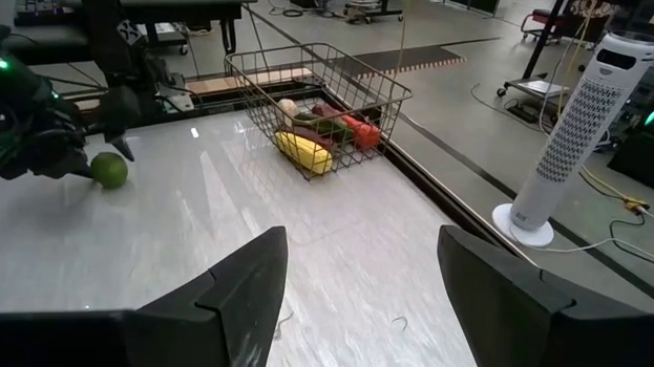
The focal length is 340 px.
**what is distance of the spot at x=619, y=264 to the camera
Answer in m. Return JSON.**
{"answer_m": 1.53}

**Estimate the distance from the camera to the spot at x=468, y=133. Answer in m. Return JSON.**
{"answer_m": 2.38}

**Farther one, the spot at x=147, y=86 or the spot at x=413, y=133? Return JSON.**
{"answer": "spot at x=413, y=133"}

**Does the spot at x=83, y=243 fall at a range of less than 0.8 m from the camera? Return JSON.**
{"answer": true}

